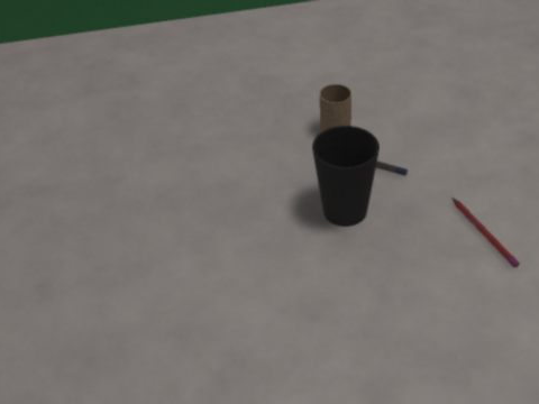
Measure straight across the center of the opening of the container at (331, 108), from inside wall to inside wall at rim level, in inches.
1.4
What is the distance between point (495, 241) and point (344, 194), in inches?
6.8
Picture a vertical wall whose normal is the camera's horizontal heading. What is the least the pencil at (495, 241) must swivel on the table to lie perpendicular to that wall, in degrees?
22
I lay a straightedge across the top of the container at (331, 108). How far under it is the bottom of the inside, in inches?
2.4
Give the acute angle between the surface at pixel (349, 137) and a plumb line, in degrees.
7
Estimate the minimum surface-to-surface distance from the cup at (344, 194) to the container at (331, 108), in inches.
3.5
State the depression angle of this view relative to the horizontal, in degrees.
44
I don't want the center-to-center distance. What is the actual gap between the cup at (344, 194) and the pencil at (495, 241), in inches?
3.8
